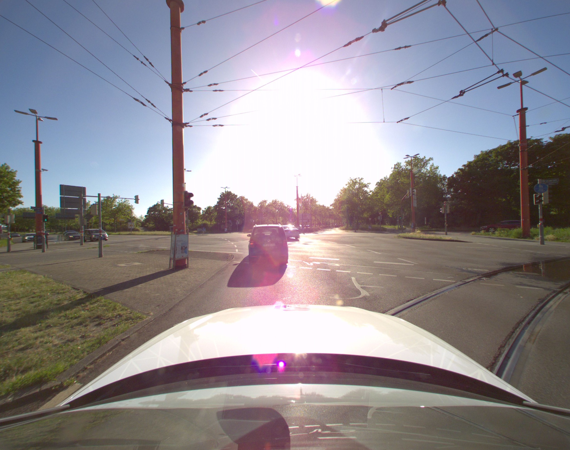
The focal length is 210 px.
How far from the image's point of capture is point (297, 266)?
7.95 meters

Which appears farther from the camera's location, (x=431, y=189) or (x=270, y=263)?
(x=431, y=189)

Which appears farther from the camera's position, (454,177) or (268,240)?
(454,177)

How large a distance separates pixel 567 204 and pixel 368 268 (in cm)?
4230

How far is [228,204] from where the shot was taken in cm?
7350

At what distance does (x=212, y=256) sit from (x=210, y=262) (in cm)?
172

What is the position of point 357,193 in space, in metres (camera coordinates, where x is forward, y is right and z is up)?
(60.33, 19.50, 8.44)

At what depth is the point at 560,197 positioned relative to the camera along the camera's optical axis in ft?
94.3

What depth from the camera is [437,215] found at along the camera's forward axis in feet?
150

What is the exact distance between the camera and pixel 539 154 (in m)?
29.6

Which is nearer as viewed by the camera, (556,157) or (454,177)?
(556,157)

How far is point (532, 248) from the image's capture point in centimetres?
1121

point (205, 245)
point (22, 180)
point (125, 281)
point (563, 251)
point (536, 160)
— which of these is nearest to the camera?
point (125, 281)

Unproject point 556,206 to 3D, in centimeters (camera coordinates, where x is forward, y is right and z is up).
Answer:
(2999, 3767, 241)

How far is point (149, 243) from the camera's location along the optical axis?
71.1 feet

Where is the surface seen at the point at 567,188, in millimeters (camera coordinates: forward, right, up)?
(27727, 36226, 4552)

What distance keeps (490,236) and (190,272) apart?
24.7 metres

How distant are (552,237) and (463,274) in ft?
50.2

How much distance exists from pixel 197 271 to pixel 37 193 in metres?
24.6

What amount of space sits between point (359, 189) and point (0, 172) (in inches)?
2613

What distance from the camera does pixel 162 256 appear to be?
11205mm

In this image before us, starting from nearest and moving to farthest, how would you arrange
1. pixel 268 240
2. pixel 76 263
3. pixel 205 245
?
pixel 268 240
pixel 76 263
pixel 205 245

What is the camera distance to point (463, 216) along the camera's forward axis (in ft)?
129
